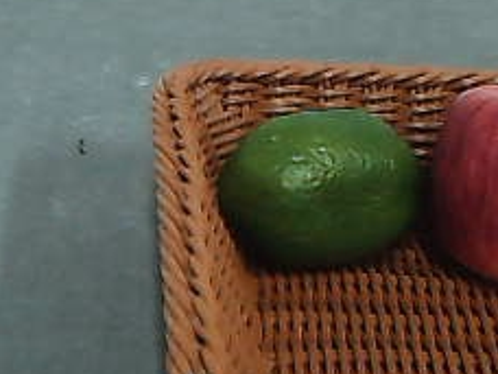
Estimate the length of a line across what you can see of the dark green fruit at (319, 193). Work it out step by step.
Actual size ~ 5.7 cm
Edges: (311, 110), (327, 266)
Apparent size = sqrt((327 - 311)**2 + (266 - 110)**2) = 157 px
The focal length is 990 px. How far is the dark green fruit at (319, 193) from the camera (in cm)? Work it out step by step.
Distance = focal length * actual size / apparent size = 990 * 5.7 / 157 = 35.9 cm
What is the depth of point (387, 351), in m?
0.336
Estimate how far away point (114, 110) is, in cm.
51.7
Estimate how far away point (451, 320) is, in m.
0.355
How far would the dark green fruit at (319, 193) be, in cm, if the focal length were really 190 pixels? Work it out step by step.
Distance = focal length * actual size / apparent size = 190 * 5.7 / 157 = 6.9 cm
